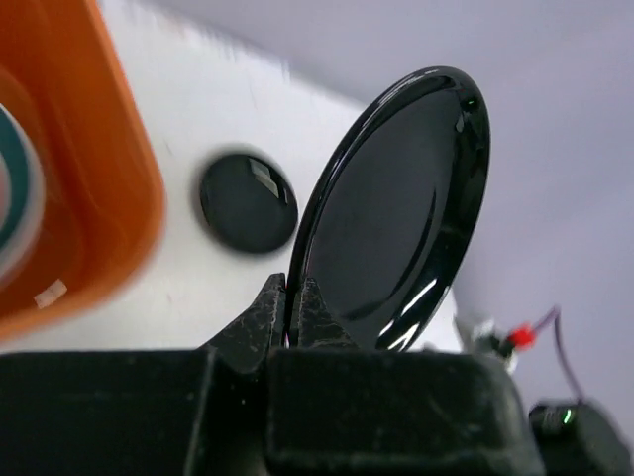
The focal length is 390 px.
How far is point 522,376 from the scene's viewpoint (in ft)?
2.554

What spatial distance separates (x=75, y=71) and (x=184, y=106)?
0.693 feet

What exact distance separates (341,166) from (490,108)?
33.21 inches

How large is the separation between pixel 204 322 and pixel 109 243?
0.518ft

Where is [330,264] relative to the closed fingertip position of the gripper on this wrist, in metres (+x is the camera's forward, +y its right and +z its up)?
(0.030, 0.015, 0.006)

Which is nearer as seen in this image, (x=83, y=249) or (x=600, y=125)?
(x=83, y=249)

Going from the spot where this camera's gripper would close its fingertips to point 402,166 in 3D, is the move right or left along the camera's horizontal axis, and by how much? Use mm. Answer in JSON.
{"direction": "right", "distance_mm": 50}

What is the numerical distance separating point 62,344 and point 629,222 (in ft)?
2.776

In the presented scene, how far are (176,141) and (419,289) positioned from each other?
0.379 meters

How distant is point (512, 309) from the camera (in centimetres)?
79.5

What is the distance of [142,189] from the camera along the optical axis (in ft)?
0.940

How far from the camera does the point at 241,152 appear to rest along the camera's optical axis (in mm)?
557

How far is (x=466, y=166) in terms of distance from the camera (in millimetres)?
223

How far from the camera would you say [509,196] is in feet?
2.640

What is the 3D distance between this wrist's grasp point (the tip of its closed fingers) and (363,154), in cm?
6.1

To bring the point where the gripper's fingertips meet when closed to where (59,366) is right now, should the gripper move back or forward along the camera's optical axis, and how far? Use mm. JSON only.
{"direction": "back", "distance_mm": 116}

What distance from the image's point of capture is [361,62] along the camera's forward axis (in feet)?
2.180

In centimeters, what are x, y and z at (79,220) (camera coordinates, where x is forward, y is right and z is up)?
(36.2, -21.6, 2.0)

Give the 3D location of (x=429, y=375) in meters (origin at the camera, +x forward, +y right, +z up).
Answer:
(0.033, 0.010, -0.011)

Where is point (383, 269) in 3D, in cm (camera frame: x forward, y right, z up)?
(21.5, 4.1, -1.5)

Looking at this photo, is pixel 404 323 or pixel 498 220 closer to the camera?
pixel 404 323

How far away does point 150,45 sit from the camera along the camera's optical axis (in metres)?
0.507

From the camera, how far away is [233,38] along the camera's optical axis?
1.876 feet

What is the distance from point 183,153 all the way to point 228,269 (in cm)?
15.8

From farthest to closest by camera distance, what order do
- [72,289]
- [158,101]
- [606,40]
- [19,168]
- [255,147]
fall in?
[606,40]
[255,147]
[158,101]
[72,289]
[19,168]

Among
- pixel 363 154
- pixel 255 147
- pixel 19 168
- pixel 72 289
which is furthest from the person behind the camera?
pixel 255 147

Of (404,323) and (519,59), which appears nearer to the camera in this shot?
(404,323)
